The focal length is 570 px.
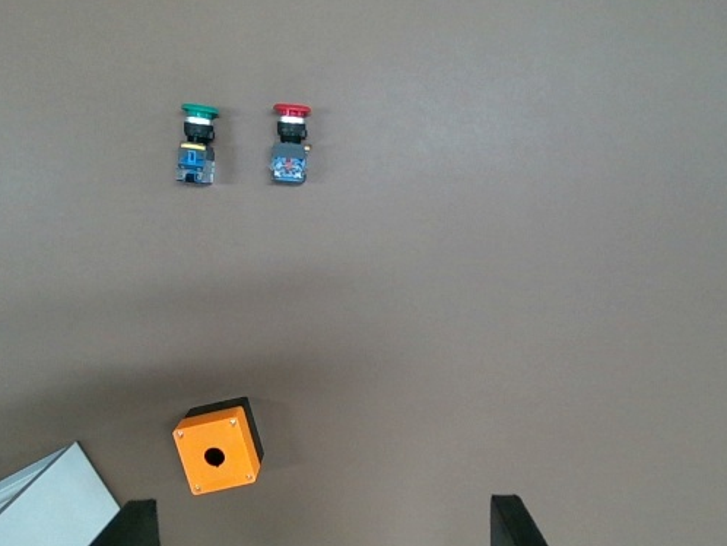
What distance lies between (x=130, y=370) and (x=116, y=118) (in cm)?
27.8

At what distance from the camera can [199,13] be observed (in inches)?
23.27

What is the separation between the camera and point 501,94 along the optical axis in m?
0.61

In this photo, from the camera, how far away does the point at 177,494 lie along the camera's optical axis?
668 millimetres

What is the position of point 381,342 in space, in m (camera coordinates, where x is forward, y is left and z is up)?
(0.646, -0.021, -0.080)

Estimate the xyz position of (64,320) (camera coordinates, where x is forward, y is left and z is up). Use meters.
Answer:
(0.635, 0.339, -0.054)

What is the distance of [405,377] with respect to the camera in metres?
0.65

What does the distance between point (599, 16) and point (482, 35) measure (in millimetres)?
123

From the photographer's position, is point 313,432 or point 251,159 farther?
point 313,432

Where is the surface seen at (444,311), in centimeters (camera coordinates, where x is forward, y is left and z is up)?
(64.2, -9.2, -4.4)

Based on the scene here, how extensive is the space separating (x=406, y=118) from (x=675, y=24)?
0.974 ft

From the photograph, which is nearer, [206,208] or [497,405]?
[206,208]

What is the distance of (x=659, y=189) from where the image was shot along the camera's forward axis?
24.63 inches

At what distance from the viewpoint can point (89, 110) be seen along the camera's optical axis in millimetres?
603

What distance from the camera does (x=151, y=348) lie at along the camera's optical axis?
642mm

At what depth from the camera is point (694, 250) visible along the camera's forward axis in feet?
2.09

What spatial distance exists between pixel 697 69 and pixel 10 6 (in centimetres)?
71.8

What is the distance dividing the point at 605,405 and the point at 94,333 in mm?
601

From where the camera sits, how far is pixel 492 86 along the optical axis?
607 millimetres

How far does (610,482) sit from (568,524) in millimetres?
75
